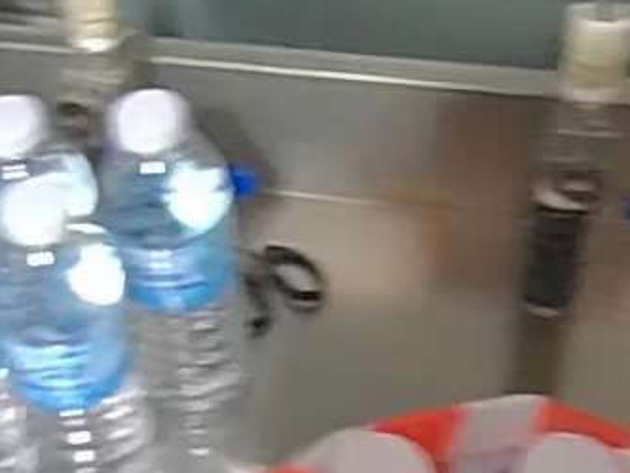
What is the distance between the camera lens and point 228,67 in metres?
0.708

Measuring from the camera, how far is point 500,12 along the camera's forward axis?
75.9cm

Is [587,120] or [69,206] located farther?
[587,120]

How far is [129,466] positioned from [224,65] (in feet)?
0.844

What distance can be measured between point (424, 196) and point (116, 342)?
28.9 cm

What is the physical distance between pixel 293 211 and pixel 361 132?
0.067 metres

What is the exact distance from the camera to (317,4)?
76.8 centimetres

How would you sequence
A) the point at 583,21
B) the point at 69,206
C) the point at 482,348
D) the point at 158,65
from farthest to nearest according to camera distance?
the point at 482,348
the point at 158,65
the point at 583,21
the point at 69,206

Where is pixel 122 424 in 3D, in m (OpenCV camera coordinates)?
(-0.098, 0.096, 0.577)

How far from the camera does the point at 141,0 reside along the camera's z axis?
78.9 centimetres

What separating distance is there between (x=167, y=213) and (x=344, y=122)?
0.770ft

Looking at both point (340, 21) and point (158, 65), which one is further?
point (340, 21)

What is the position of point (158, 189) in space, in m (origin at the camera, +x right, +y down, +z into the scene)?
(-0.071, -0.022, 0.516)

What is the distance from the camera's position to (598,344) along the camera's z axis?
0.739 meters

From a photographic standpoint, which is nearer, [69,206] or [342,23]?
[69,206]

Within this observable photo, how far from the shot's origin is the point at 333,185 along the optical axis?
741 mm

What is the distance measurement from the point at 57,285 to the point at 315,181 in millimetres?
288

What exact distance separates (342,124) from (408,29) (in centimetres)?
9.0

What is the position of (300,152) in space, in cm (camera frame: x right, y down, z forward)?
(-0.9, -5.3, 73.4)

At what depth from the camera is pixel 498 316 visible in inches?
29.79

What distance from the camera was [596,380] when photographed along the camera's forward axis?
75.3 centimetres

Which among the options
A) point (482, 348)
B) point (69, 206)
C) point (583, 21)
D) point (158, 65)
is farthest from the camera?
point (482, 348)

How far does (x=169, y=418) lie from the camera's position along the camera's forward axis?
0.614m
